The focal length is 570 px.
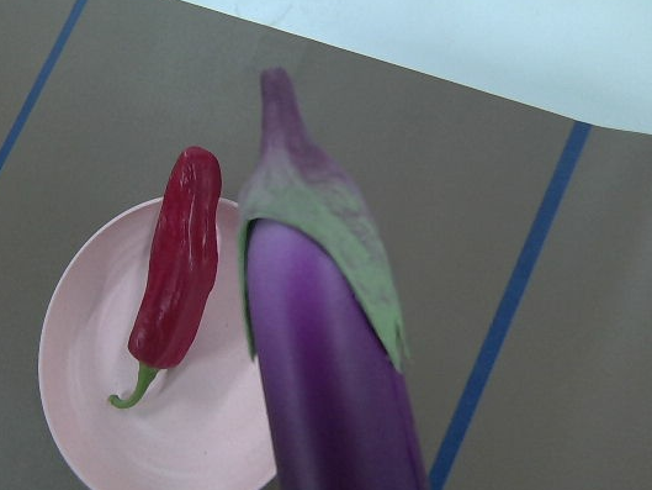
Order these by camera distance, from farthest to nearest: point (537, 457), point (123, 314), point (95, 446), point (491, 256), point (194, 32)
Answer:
point (194, 32) → point (123, 314) → point (95, 446) → point (491, 256) → point (537, 457)

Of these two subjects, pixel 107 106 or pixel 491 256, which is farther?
pixel 107 106

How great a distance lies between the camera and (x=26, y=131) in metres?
0.469

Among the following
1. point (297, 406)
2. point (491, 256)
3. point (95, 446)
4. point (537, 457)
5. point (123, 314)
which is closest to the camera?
point (297, 406)

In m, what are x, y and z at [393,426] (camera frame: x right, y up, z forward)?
(0.022, -0.059, 0.185)

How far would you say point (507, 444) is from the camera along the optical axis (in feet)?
1.056

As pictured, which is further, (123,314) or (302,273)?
(123,314)

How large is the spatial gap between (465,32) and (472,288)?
0.244 meters

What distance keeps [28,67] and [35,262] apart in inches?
6.65

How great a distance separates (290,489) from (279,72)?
33.2cm

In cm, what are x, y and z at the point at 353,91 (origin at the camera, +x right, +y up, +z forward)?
(1.9, 10.5, 39.6)

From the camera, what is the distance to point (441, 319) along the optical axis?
0.347 metres

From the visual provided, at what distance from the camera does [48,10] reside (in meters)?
0.490

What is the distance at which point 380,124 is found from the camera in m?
0.386

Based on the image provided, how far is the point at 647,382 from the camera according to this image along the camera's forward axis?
0.310 metres

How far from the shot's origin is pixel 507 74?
461 millimetres

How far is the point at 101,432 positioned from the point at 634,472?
325mm

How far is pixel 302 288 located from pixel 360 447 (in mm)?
38

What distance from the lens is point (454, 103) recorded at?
375 mm

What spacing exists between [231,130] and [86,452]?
0.239 m

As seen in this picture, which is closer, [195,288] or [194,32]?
[195,288]

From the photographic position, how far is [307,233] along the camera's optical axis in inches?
5.44

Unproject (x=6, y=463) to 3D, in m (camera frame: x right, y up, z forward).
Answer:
(-0.231, -0.158, 0.409)
